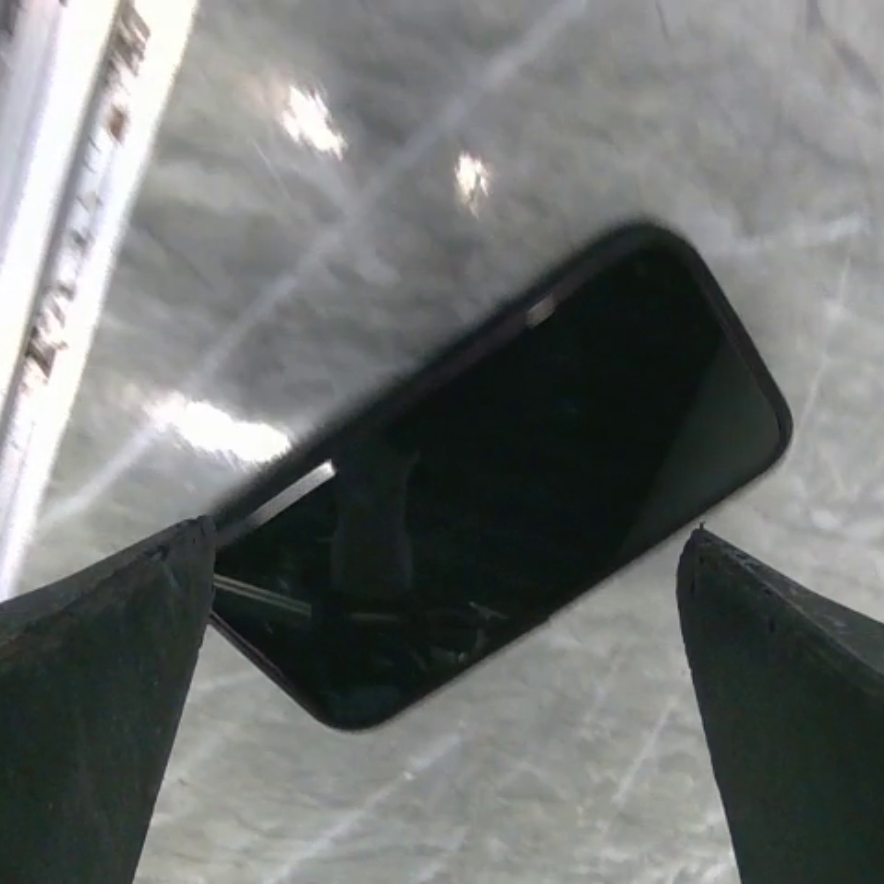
* **the black phone ahead of fingertips along the tool axis:** 3.5 cm
